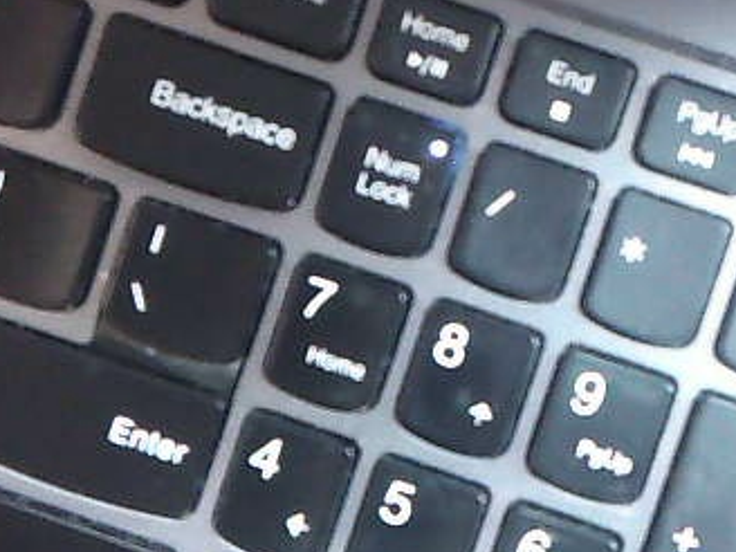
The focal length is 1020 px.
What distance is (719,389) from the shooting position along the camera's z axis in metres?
0.111

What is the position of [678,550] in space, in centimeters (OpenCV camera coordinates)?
(3.5, 3.1, 11.2)

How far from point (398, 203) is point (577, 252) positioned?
2.1cm

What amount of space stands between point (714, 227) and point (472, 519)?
0.043 m

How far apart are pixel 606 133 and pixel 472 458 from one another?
4.0 centimetres

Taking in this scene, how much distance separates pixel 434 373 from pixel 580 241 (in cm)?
2.2

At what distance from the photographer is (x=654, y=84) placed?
4.38 inches

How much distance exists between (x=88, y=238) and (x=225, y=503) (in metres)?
0.034

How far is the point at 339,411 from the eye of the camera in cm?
11.7

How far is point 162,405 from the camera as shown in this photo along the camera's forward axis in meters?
0.120

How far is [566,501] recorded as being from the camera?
11.4 centimetres

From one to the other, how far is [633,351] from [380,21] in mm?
47

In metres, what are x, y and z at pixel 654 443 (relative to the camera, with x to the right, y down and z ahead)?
(0.032, 0.019, 0.111)

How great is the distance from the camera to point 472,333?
114 millimetres

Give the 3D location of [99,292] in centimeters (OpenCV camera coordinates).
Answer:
(-3.0, 0.2, 12.1)

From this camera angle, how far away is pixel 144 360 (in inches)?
4.71

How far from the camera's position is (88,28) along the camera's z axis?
0.394 feet

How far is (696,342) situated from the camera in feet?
0.366
